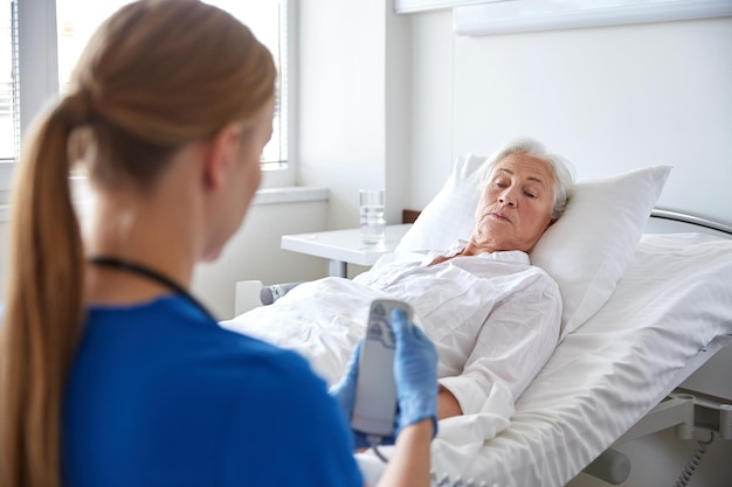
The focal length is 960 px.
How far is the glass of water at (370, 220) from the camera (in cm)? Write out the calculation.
Edge pixels: (372, 189), (373, 245)
Actual size ≈ 19.0 cm
Size in pixels = sqrt((373 - 372)^2 + (245 - 189)^2) = 56 px
Depth = focal length * actual size / size in pixels = 960 * 19.0 / 56 = 325.7 cm
